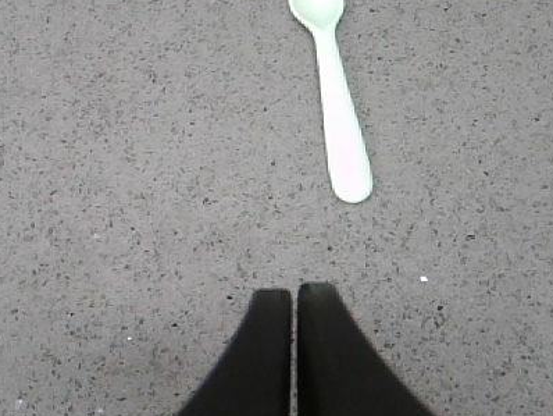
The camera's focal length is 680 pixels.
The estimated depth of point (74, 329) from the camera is 0.327 m.
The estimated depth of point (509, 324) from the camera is 0.334 m.
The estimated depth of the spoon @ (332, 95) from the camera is 0.367 m.
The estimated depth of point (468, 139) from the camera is 0.370 m.
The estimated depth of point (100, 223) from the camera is 0.346 m.
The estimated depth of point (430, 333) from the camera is 0.331 m.
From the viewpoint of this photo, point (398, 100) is 0.378 m away.
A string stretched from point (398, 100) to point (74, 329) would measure 0.204 m.
